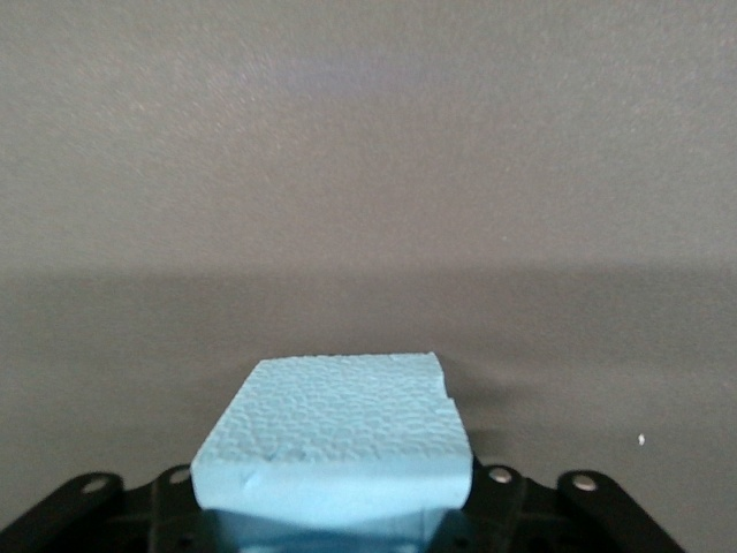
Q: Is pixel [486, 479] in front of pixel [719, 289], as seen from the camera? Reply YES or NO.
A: YES
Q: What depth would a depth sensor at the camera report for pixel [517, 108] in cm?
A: 13.0
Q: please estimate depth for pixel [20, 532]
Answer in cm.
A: 9.1
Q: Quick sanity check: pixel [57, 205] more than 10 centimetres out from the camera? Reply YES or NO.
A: YES
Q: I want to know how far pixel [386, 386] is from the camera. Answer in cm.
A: 12.6
